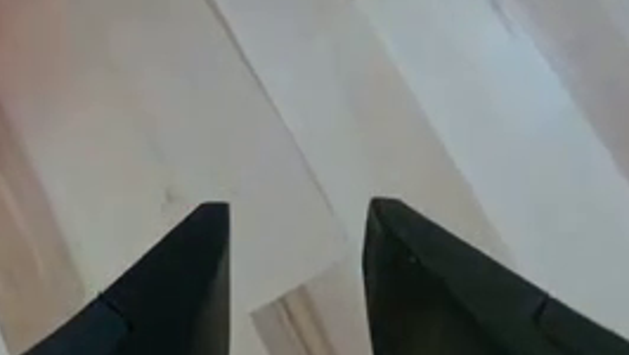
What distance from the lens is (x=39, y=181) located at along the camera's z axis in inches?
11.38

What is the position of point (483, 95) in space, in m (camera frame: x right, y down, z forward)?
(0.057, -0.029, 0.270)

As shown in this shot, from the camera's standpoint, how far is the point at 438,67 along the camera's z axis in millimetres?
273

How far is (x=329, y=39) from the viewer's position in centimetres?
27.8

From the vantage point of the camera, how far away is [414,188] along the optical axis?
27.1 centimetres

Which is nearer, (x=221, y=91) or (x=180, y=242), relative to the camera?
(x=180, y=242)

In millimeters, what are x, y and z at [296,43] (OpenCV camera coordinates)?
(-7, -49, 280)

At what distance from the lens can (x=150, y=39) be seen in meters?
0.29

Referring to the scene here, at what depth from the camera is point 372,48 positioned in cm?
27.6

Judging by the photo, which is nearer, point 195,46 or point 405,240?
point 405,240

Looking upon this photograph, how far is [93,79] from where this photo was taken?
28.9 centimetres

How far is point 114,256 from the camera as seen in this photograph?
0.28 meters

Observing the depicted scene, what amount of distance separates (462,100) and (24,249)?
6.77 inches

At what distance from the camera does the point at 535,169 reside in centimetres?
26.6

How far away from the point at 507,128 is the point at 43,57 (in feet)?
0.58

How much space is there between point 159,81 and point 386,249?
209 mm

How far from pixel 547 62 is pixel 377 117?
0.196 ft

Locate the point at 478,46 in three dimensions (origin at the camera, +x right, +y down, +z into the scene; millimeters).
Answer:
(56, -46, 271)
